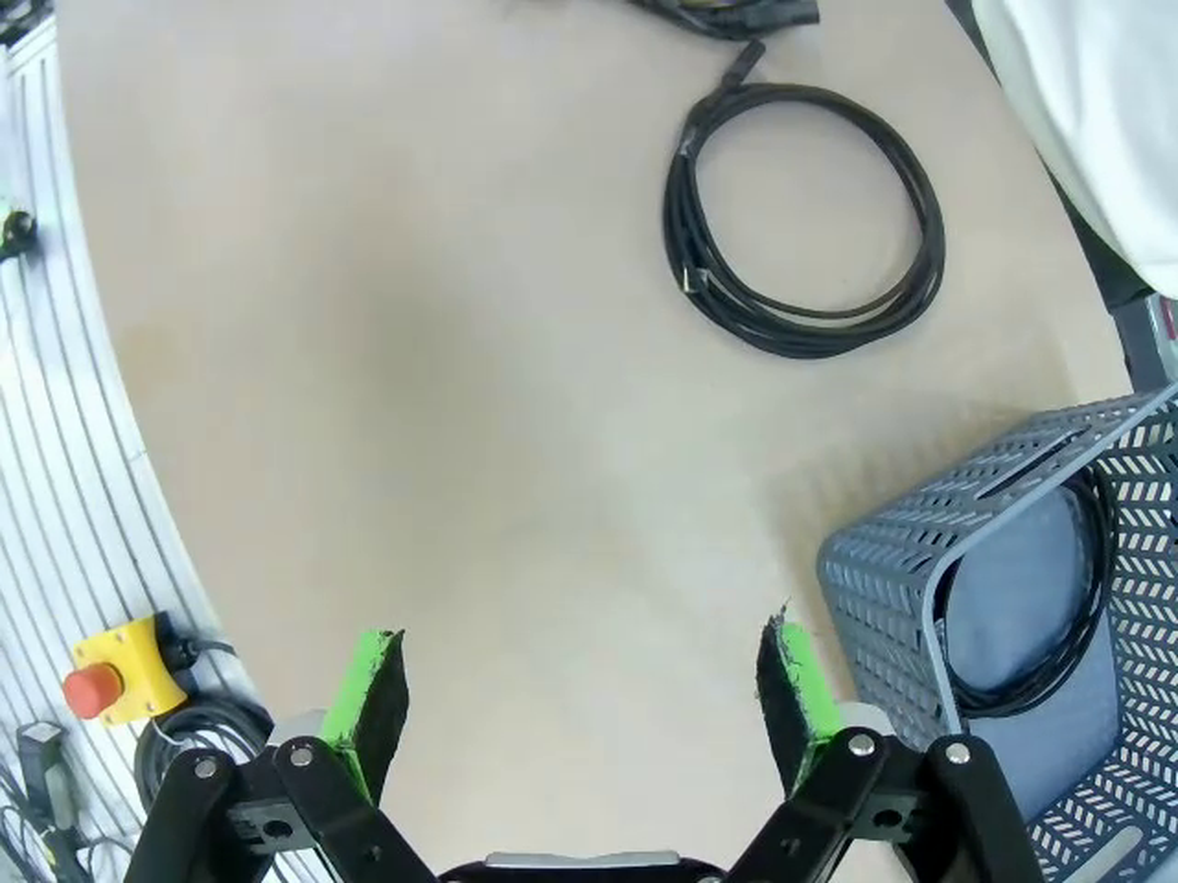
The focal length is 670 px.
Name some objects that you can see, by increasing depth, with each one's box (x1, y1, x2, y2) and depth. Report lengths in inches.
coiled black cable: [663, 42, 946, 359], 12.9 in
coiled black cable: [937, 467, 1119, 719], 13.2 in
gray plastic basket: [819, 384, 1178, 881], 14.1 in
coiled black cable: [134, 697, 272, 809], 17.2 in

